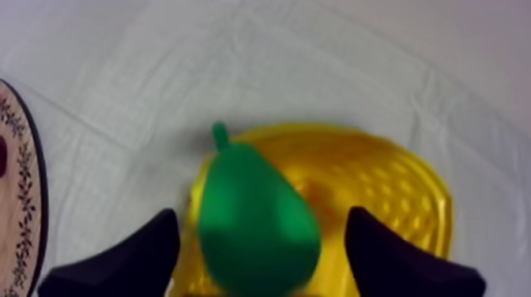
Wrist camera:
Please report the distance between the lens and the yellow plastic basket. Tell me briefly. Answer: The estimated depth of the yellow plastic basket from the camera is 25.4 cm.
